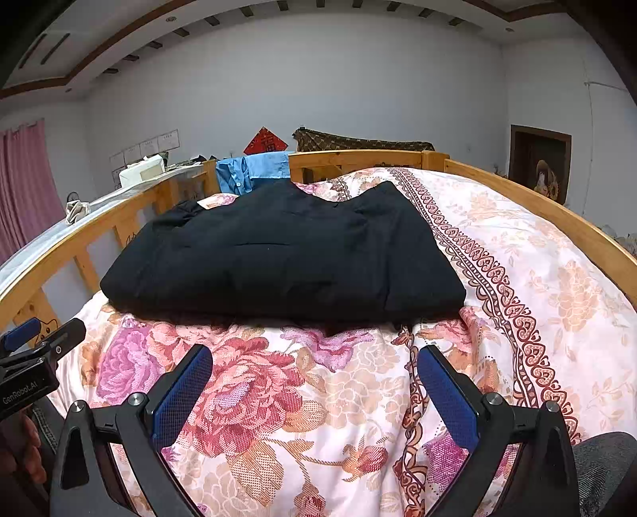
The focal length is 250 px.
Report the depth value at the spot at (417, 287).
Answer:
About 26.1 cm from the camera.
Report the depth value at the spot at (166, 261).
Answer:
About 28.5 cm from the camera.
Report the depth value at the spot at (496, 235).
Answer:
About 30.9 cm from the camera.
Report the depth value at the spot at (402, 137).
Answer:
About 202.7 cm from the camera.
